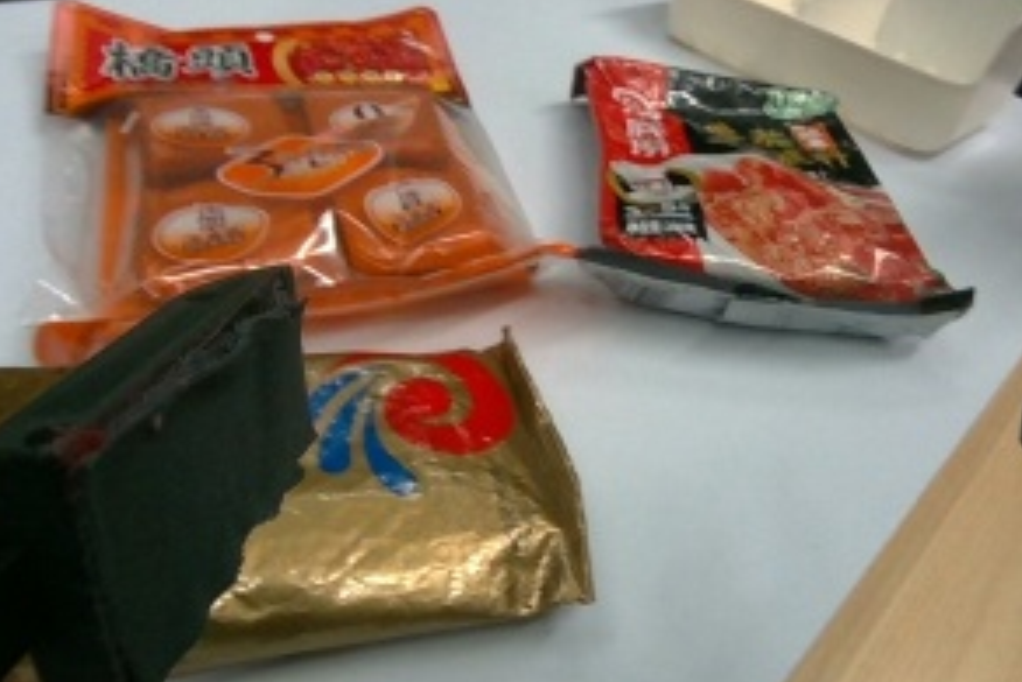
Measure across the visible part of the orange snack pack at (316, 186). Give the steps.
Actual size ≈ 15.6 cm
Opposite edges: (99, 182), (508, 190)
Size in pixels = √((508 - 99)² + (190 - 182)²) = 409 px
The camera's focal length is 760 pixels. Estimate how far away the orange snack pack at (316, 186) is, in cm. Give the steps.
Depth = focal length · actual size / size in pixels = 760 · 15.6 / 409 = 29.0 cm
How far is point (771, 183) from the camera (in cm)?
31.0
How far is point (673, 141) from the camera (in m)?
0.35
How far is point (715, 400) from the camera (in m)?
0.26
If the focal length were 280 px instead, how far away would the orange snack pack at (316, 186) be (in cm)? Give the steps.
Depth = focal length · actual size / size in pixels = 280 · 15.6 / 409 = 10.7 cm
